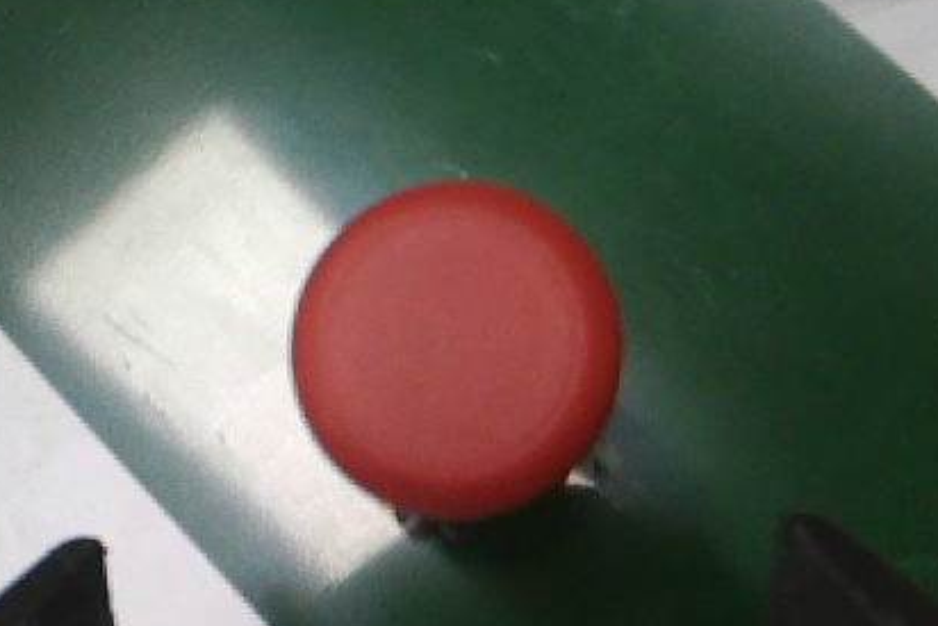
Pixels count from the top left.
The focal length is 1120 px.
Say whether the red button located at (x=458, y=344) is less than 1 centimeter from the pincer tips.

No.

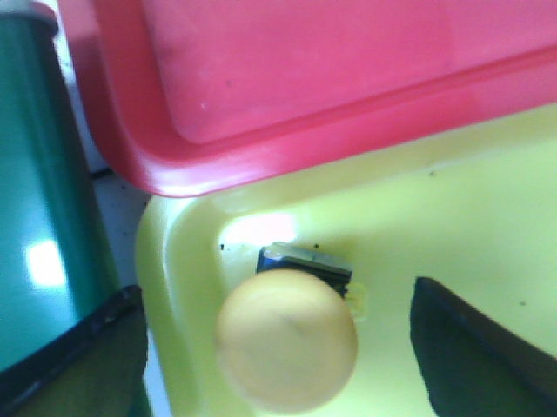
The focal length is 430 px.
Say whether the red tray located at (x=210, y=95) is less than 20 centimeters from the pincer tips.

Yes.

